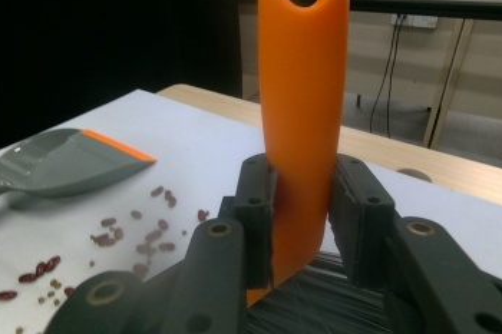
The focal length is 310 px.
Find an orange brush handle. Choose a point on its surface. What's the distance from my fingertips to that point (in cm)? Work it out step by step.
Where the fingertips would meet: at (296, 179), depth ≈ 11.2 cm
Orange brush handle: at (303, 32), depth ≈ 7.6 cm
Forward = object depth − fingertip depth = 7.6 − 11.2 = -3.6 cm
Right of the fingertips ≈ -0.1 cm
Down from the fingertips ≈ -3.8 cm
Distance = √(forward² + right² + down²) = √((-3.6)² + (-0.1)² + (-3.8)²) = 5.2 cm
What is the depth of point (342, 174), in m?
0.09
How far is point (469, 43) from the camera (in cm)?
118.8
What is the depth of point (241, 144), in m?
0.45
